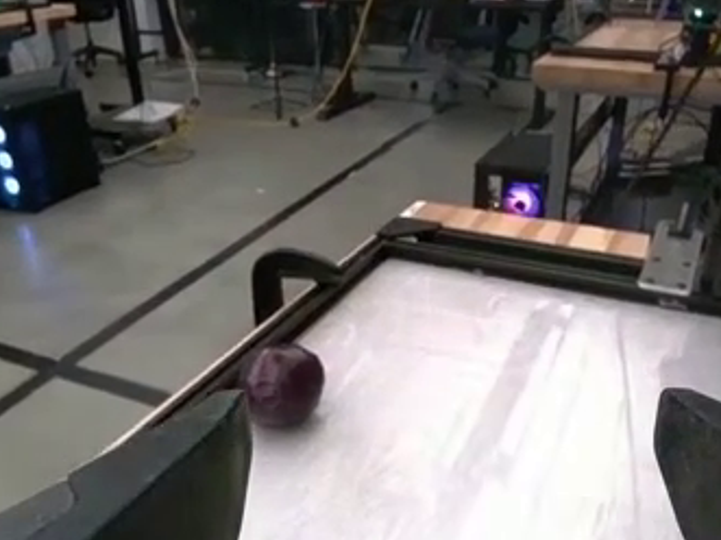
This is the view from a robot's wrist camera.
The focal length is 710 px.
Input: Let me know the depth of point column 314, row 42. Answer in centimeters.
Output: 501.6 cm
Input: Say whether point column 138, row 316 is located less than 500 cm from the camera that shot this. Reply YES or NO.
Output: YES
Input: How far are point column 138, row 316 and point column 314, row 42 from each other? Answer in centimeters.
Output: 312.6 cm
